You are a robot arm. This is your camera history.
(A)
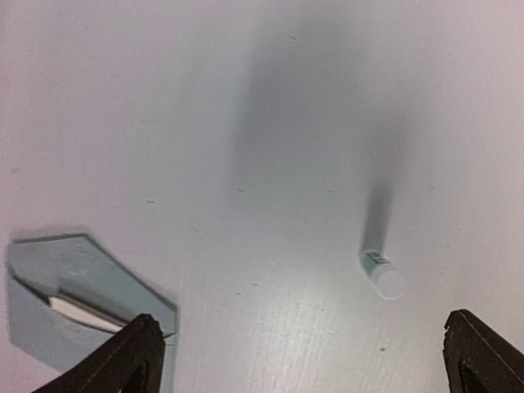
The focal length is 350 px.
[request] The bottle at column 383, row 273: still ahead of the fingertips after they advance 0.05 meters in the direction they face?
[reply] Yep
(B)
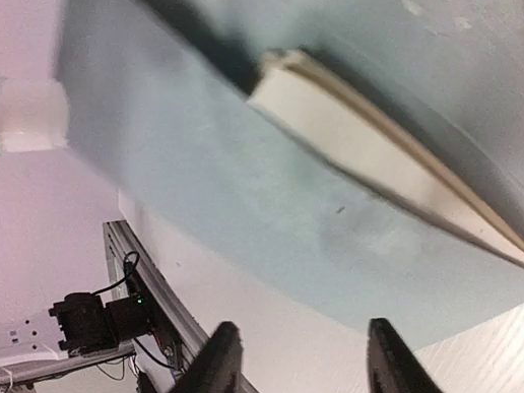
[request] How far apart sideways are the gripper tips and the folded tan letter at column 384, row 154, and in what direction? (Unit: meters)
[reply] Right: 0.037 meters
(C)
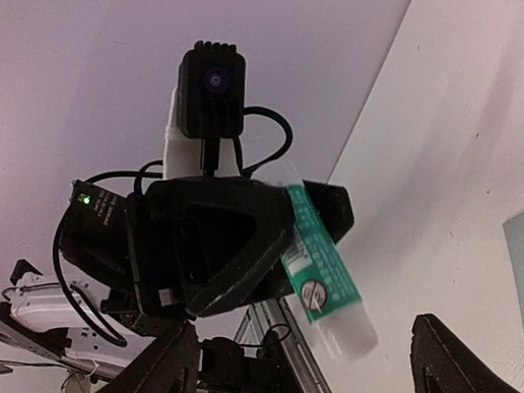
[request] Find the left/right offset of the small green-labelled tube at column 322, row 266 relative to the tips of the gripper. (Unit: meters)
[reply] Right: 0.006 meters
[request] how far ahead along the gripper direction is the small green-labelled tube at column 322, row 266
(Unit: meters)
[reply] Roughly 0.022 meters
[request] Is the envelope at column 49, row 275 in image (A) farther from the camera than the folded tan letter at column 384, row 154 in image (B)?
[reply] Yep
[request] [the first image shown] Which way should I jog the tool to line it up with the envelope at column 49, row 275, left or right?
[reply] Left
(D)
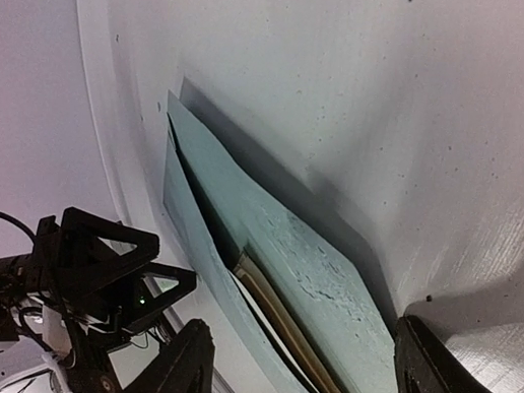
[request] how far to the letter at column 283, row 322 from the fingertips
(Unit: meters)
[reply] Roughly 0.057 meters
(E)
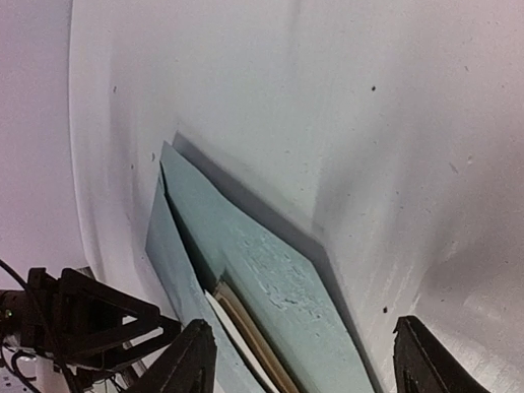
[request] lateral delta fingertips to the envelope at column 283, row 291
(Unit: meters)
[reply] Left: 0.009 meters
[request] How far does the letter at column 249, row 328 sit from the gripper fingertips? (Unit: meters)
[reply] Roughly 0.082 meters
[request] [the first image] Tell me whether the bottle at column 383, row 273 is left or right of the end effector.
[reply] Right
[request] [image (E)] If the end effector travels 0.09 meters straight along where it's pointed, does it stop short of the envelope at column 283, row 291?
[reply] Nope
